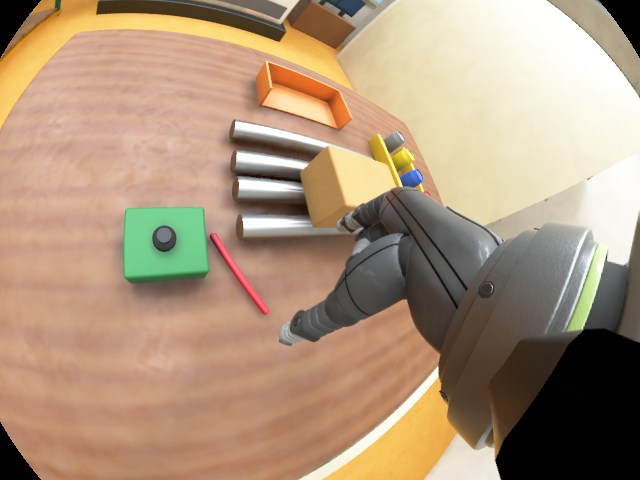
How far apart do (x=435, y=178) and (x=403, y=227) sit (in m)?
2.536

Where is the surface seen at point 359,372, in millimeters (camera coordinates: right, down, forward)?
(69, 233, 338)

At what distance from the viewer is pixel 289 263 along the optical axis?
332 mm

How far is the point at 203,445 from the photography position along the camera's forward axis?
16.2cm

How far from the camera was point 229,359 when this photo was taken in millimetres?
232

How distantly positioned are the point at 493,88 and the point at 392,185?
2518 mm

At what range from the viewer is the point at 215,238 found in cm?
26.5

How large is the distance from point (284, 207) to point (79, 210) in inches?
12.54

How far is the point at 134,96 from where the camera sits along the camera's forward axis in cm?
23.4

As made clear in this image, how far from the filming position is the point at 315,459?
0.751 feet

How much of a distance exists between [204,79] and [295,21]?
14.671 ft

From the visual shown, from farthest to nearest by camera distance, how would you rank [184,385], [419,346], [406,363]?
[419,346] > [406,363] > [184,385]

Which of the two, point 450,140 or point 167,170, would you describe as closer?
point 167,170

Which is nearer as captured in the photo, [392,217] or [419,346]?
[392,217]

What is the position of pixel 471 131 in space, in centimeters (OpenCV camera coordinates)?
(159.9, -114.5, 176.2)

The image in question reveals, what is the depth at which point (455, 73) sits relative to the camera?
1.729m

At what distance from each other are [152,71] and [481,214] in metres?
2.487

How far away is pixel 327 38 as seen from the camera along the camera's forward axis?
10.593 ft

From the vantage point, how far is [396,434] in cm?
133.3

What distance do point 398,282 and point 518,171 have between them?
2.400 meters

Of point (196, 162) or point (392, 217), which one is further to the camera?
point (196, 162)

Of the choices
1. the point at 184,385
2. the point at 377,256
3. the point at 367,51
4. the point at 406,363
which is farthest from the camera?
the point at 367,51

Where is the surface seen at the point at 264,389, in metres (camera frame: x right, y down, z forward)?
(-0.073, 0.198, 0.241)
